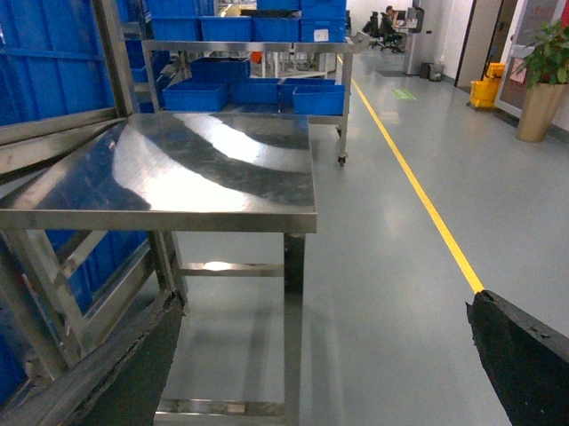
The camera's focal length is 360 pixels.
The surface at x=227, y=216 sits 571 millimetres from the camera.
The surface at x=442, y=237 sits 1960 millimetres from the camera.
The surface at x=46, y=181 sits 677 millimetres from the camera.
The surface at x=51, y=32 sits 855 millimetres from the camera.
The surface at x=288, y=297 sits 668 millimetres from the camera.
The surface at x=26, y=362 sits 739 millimetres from the camera.
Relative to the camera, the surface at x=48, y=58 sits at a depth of 850 millimetres.
